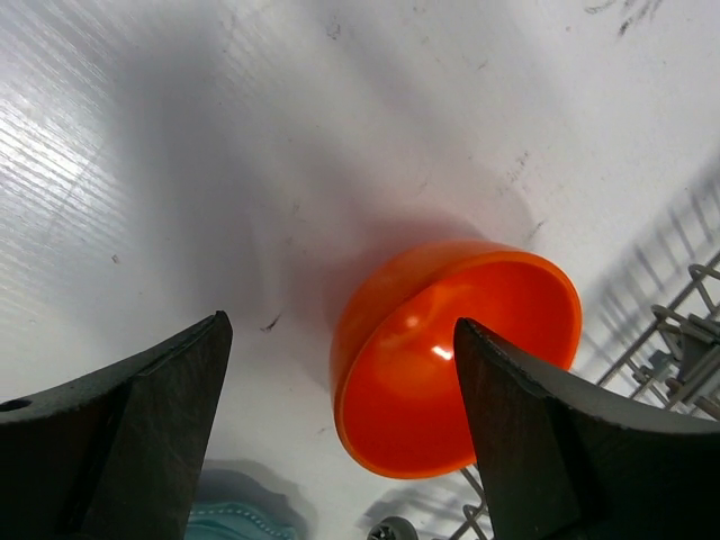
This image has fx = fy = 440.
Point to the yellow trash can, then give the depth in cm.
Not in the image.
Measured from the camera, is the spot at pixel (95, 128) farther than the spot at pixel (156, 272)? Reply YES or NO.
NO.
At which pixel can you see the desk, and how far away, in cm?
(169, 135), 15.2 centimetres
